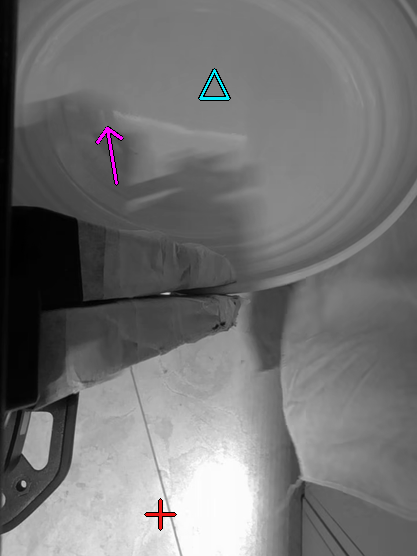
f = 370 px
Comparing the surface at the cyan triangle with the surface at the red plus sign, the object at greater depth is the surface at the red plus sign.
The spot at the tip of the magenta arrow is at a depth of 18 centimeters.
